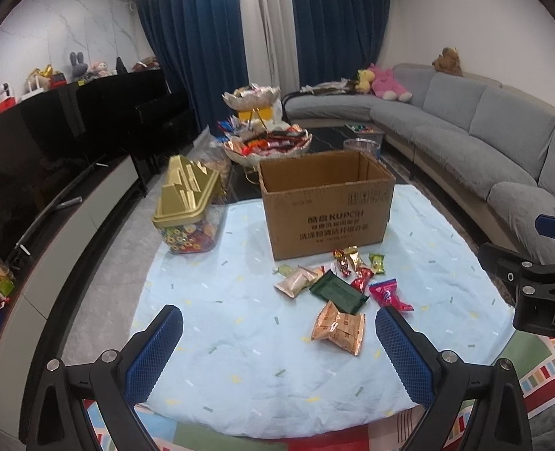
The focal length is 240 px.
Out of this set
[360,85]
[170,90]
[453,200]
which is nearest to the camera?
[453,200]

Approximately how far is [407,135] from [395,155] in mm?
490

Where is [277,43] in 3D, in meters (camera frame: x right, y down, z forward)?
(-0.009, -2.065, 2.079)

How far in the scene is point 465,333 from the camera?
262 millimetres

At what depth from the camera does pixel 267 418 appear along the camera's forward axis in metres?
0.23

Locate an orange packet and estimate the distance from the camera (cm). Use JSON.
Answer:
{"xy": [338, 326], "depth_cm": 29.0}

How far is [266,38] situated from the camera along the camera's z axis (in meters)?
1.99

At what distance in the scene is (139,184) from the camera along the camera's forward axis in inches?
64.33

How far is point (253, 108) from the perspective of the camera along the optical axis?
683 mm

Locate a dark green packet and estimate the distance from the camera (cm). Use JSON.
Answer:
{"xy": [337, 292], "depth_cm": 36.5}

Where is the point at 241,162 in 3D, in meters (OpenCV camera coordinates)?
(-0.105, -0.184, 0.662)

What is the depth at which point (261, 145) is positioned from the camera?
67.3 cm

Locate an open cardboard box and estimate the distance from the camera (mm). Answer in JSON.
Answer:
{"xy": [325, 206], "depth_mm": 382}

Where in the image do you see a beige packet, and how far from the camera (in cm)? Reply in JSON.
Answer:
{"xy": [295, 283], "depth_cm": 37.6}

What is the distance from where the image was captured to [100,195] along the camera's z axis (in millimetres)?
1135

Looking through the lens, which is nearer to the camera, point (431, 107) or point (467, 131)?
point (467, 131)

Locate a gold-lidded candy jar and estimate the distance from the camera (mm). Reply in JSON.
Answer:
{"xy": [188, 210], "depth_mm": 441}

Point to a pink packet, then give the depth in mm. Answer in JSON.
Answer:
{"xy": [388, 296], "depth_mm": 325}

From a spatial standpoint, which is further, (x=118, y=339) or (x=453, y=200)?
(x=453, y=200)

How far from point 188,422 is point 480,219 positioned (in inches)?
49.60

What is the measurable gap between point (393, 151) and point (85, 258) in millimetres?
2386

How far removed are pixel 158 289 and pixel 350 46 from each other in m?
3.00

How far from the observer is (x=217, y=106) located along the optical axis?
7.918 ft
